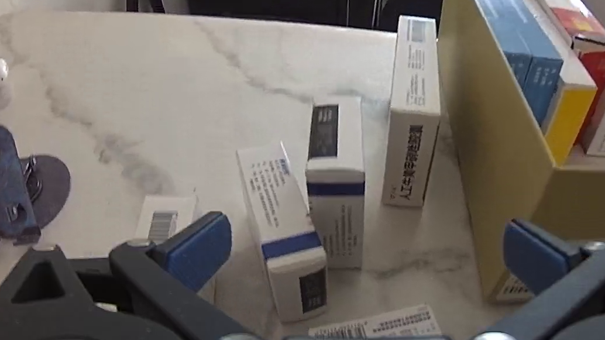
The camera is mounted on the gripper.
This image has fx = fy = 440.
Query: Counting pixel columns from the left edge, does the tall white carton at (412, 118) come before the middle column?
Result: No
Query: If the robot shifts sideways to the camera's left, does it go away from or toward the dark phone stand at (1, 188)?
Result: Toward
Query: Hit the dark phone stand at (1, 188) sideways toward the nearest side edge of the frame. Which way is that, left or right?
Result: Left
